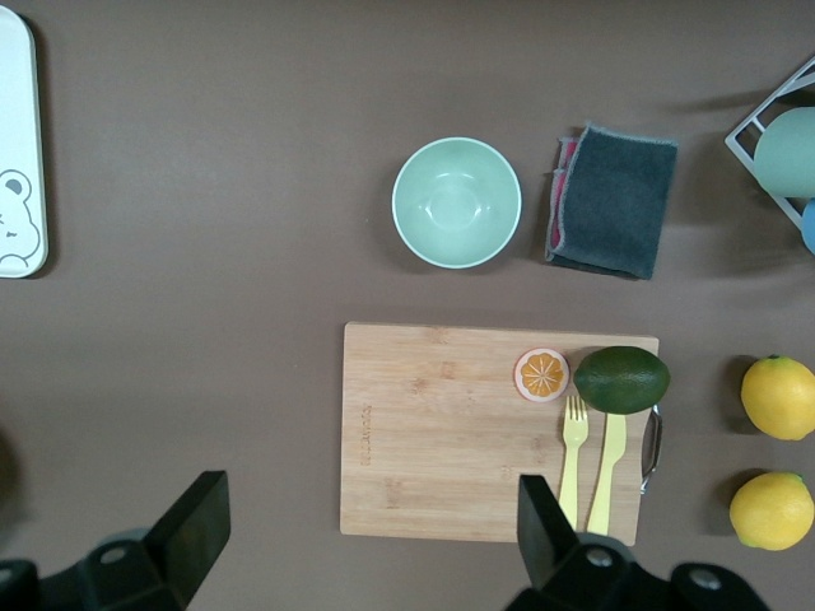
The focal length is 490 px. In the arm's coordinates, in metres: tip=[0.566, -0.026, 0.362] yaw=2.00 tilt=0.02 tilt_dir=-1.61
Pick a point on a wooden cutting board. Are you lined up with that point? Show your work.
Wooden cutting board: pixel (442, 435)
Spot straight below the gripper: (404, 329)
Gap right in the picture: about 0.040 m
Gap up in the picture: about -0.117 m
Picture right, in the arm's axes = (cos(yaw), sin(yaw)) = (cos(2.00), sin(2.00)) = (-0.416, 0.909)
Picture up, in the arm's axes = (-sin(yaw), cos(yaw)) = (-0.909, -0.416)
Move = gap right * picture right + gap up * picture up = 0.040 * (-0.416, 0.909) + (-0.117) * (-0.909, -0.416) = (0.090, 0.085) m
Goal = tip + move = (0.566, -0.026) + (0.090, 0.085) = (0.656, 0.059) m
Distance to move = sqrt(0.090^2 + 0.085^2) = 0.124 m
Lined up (within 0.02 m)? 0.124 >= 0.02, so no
